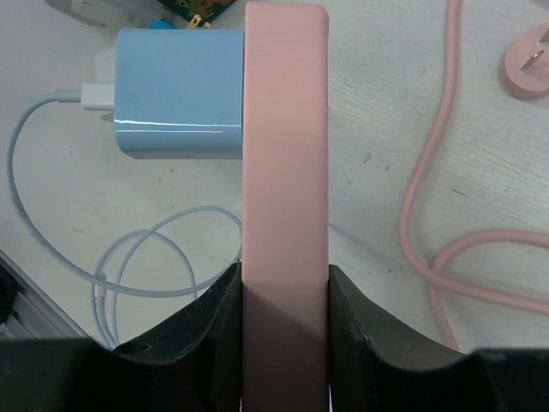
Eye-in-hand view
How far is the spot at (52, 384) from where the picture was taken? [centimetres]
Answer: ~3.2cm
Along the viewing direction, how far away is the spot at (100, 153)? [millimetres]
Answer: ~393mm
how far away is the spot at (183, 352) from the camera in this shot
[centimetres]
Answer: ~6.3cm
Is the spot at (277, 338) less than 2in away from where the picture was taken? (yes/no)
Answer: no
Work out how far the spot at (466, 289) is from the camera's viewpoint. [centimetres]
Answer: ~23.7cm
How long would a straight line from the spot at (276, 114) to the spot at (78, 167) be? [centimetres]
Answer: ~34.4cm
